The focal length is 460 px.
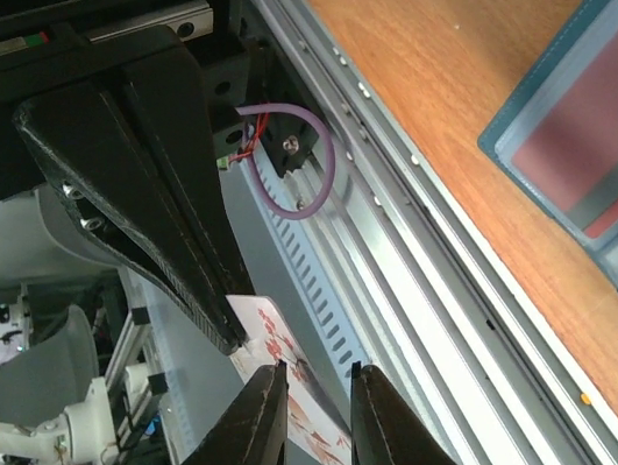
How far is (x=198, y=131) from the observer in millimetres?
123

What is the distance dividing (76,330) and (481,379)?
5.179 ft

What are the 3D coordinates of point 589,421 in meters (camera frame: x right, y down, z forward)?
(0.134, 0.090, 0.215)

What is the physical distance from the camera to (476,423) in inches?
10.20

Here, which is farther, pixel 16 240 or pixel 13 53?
pixel 16 240

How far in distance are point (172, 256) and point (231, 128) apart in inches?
2.97

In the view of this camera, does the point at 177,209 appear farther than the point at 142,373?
No

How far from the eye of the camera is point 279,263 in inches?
16.18

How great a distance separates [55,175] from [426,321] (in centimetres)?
22.7

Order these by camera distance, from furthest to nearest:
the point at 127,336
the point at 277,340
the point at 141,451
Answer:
the point at 141,451 → the point at 127,336 → the point at 277,340

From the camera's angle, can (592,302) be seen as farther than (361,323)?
No

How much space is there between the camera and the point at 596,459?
0.717 ft

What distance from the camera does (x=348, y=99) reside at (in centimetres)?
34.2

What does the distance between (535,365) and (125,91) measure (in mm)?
228

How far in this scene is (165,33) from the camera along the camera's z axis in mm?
125

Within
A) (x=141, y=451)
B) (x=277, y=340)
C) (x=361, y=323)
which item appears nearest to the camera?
(x=277, y=340)

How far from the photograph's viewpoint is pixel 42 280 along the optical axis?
10.876 ft

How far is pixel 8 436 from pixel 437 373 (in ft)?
2.869

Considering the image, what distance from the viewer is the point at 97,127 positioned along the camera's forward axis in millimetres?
112

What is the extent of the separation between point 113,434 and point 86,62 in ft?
2.993

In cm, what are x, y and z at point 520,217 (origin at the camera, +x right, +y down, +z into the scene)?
(10.8, -0.8, 23.1)

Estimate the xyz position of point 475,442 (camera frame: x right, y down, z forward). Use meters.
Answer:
(0.096, 0.120, 0.261)

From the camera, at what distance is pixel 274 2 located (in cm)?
40.9
